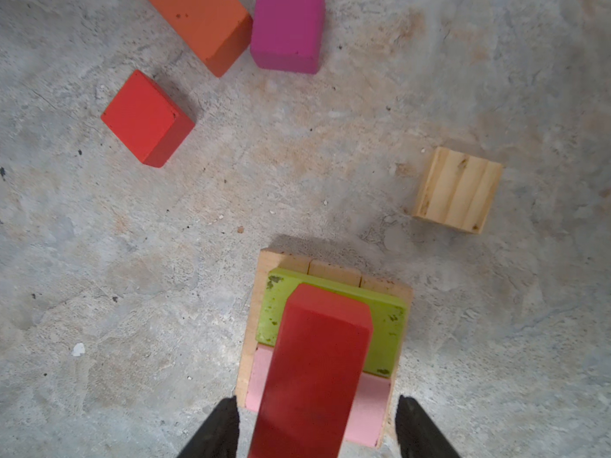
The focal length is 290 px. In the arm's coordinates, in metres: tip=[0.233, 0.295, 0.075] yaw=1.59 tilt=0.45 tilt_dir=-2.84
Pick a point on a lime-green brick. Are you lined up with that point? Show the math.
Lime-green brick: pixel (388, 309)
Going straight down, the gripper lands at: (313, 415)
Offset right in the picture ≈ 0.027 m
Offset up in the picture ≈ 0.024 m
Picture right, in the arm's axes = (cos(yaw), sin(yaw)) = (cos(1.59), sin(1.59)) = (-0.019, 1.000)
Picture up, in the arm's axes = (-sin(yaw), cos(yaw)) = (-1.000, -0.019)
Move = offset right × picture right + offset up × picture up = 0.027 × (-0.019, 1.000) + 0.024 × (-1.000, -0.019) = (-0.025, 0.027) m
Target = tip + move = (0.233, 0.295) + (-0.025, 0.027) = (0.208, 0.322) m
Length of the move = √((-0.025)² + 0.027²) = 0.037 m
Lined up (within 0.02 m)? 0.037 ≥ 0.02, so no
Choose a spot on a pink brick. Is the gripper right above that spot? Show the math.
Pink brick: pixel (289, 15)
Going straight down, the gripper lands at: (313, 415)
Offset right in the picture ≈ -0.015 m
Offset up in the picture ≈ 0.146 m
Picture right, in the arm's axes = (cos(yaw), sin(yaw)) = (cos(1.59), sin(1.59)) = (-0.019, 1.000)
Picture up, in the arm's axes = (-sin(yaw), cos(yaw)) = (-1.000, -0.019)
Move = offset right × picture right + offset up × picture up = -0.015 × (-0.019, 1.000) + 0.146 × (-1.000, -0.019) = (-0.146, -0.018) m
Target = tip + move = (0.233, 0.295) + (-0.146, -0.018) = (0.087, 0.277) m
Length of the move = √((-0.146)² + (-0.018)²) = 0.147 m
Lined up (within 0.02 m)? 0.147 ≥ 0.02, so no
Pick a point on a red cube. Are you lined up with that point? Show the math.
Red cube: pixel (143, 116)
Going straight down, the gripper lands at: (313, 415)
Offset right in the picture ≈ -0.087 m
Offset up in the picture ≈ 0.109 m
Picture right, in the arm's axes = (cos(yaw), sin(yaw)) = (cos(1.59), sin(1.59)) = (-0.019, 1.000)
Picture up, in the arm's axes = (-sin(yaw), cos(yaw)) = (-1.000, -0.019)
Move = offset right × picture right + offset up × picture up = -0.087 × (-0.019, 1.000) + 0.109 × (-1.000, -0.019) = (-0.107, -0.089) m
Target = tip + move = (0.233, 0.295) + (-0.107, -0.089) = (0.126, 0.206) m
Length of the move = √((-0.107)² + (-0.089)²) = 0.139 m
Lined up (within 0.02 m)? 0.139 ≥ 0.02, so no
